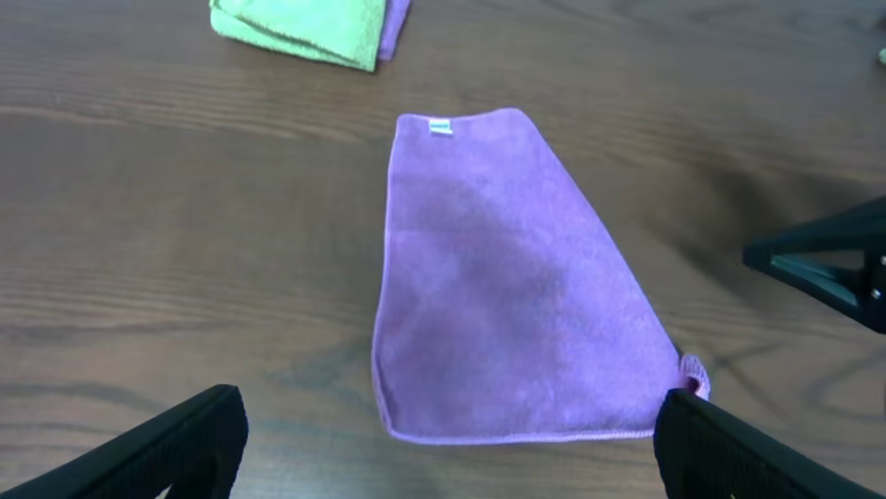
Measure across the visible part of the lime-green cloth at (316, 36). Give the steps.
True size ≈ 15.4 cm
Opposite edges: (227, 36), (380, 36)
Size in the image = 380 − 227 = 153 px
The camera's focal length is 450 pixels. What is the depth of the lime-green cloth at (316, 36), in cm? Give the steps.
Distance from the camera = focal length × true size / size in the image = 450 × 15.4 / 153 = 45.3 cm
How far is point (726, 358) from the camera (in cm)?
37.1
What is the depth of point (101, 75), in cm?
43.0
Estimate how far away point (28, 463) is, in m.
0.29
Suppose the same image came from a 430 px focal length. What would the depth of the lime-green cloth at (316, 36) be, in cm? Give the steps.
Distance from the camera = focal length × true size / size in the image = 430 × 15.4 / 153 = 43.3 cm
